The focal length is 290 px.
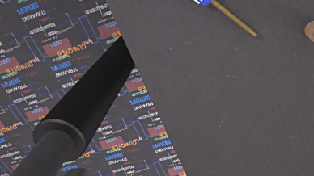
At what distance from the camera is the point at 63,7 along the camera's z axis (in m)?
1.176

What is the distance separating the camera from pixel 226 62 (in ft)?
1.394

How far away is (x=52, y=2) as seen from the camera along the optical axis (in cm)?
117.4

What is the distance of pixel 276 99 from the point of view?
17.29 inches

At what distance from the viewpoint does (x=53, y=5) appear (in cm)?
117.9

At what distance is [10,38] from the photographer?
1273 millimetres

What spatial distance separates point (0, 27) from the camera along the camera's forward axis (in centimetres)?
125.9

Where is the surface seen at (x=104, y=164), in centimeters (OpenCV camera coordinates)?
(-25.7, 38.6, 151.5)

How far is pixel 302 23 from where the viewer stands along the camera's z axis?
0.381 m

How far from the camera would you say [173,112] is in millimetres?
479
